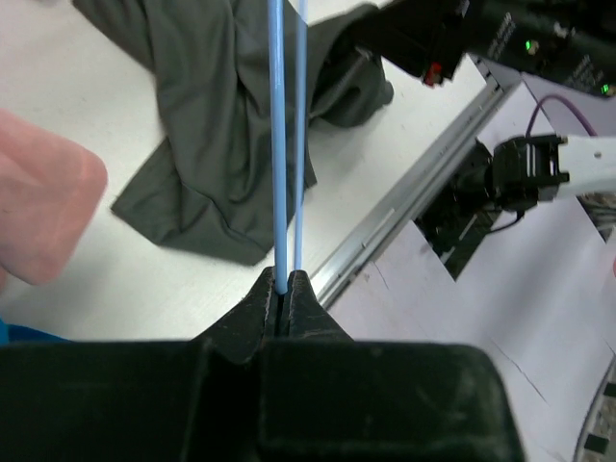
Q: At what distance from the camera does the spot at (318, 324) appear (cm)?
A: 9.0 centimetres
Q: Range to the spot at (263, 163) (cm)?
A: 40.2 centimetres
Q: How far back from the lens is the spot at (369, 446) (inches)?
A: 1.2 inches
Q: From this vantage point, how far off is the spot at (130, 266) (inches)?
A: 14.3 inches
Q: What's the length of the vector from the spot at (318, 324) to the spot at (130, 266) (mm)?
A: 322 millimetres
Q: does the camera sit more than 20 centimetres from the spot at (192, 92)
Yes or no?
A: yes
